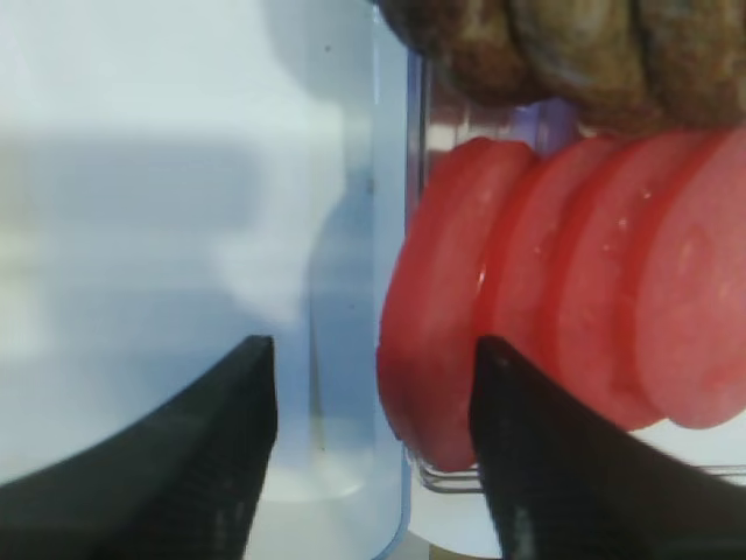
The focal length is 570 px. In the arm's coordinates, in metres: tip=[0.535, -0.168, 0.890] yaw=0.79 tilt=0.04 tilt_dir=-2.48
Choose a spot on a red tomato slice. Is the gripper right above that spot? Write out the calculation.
Red tomato slice: pixel (426, 347)
Going straight down, the gripper lands at: (374, 378)
Error right in the picture ≈ 0.011 m
Error up in the picture ≈ 0.012 m
Picture right, in the arm's axes = (cos(yaw), sin(yaw)) = (cos(0.79), sin(0.79)) = (0.704, 0.710)
Picture up, in the arm's axes = (-sin(yaw), cos(yaw)) = (-0.710, 0.704)
Move = error right · picture right + error up · picture up = 0.011 · (0.704, 0.710) + 0.012 · (-0.710, 0.704) = (-0.001, 0.016) m
New position = tip + move = (0.535, -0.168) + (-0.001, 0.016) = (0.534, -0.152) m
Length of the move = √((-0.001)² + 0.016²) = 0.016 m
Lined up (within 0.02 m)? 0.016 < 0.02, so yes
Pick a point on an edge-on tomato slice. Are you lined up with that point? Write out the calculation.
Edge-on tomato slice: pixel (682, 308)
Going straight down, the gripper lands at: (374, 378)
Error right in the picture ≈ 0.076 m
Error up in the picture ≈ 0.006 m
Picture right, in the arm's axes = (cos(yaw), sin(yaw)) = (cos(0.79), sin(0.79)) = (0.704, 0.710)
Picture up, in the arm's axes = (-sin(yaw), cos(yaw)) = (-0.710, 0.704)
Move = error right · picture right + error up · picture up = 0.076 · (0.704, 0.710) + 0.006 · (-0.710, 0.704) = (0.049, 0.058) m
New position = tip + move = (0.535, -0.168) + (0.049, 0.058) = (0.584, -0.110) m
Length of the move = √(0.049² + 0.058²) = 0.076 m
Lined up (within 0.02 m)? 0.076 ≥ 0.02, so no
